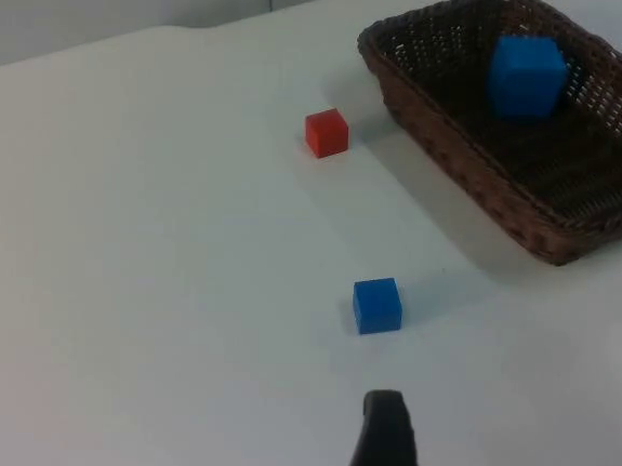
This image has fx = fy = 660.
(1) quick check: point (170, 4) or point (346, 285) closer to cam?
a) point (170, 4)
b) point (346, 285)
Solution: b
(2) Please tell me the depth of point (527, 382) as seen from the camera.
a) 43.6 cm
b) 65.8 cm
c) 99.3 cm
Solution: a
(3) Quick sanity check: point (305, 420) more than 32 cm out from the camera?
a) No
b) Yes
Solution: b
